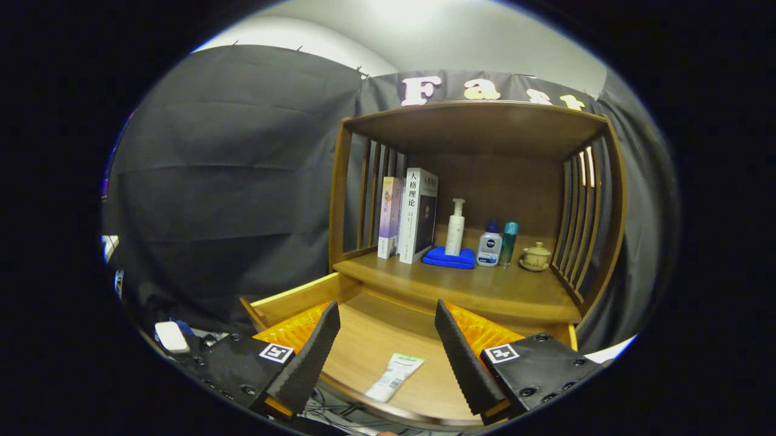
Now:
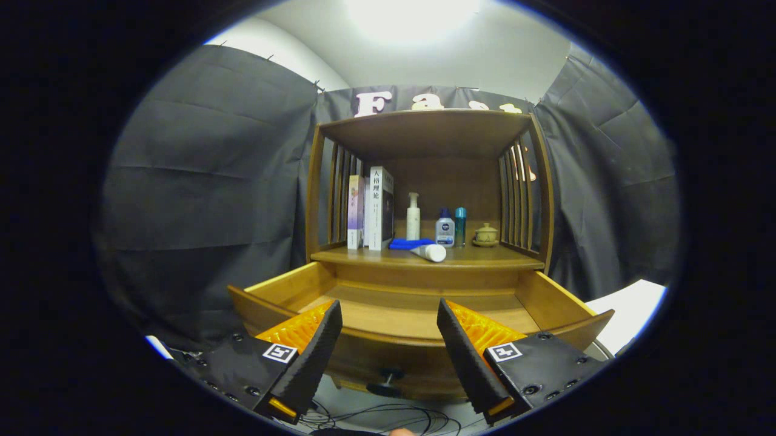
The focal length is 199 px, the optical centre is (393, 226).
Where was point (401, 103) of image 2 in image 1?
[452, 89]
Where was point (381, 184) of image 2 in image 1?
[419, 189]
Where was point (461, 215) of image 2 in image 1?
[510, 232]
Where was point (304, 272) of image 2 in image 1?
[322, 284]
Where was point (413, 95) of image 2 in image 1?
[464, 81]
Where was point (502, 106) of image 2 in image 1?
[563, 98]
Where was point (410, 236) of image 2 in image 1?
[449, 249]
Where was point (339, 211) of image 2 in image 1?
[371, 214]
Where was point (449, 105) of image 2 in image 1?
[505, 92]
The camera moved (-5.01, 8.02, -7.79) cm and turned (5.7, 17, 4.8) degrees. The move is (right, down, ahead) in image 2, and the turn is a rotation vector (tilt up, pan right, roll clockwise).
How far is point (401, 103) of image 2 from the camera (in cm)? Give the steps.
In image 1: (452, 89)
Lens distortion: too large to triangulate
Estimated depth ≈ 134.7 cm
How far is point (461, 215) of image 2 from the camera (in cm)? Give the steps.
In image 1: (510, 232)
Lens distortion: too large to triangulate
Estimated depth ≈ 58.7 cm
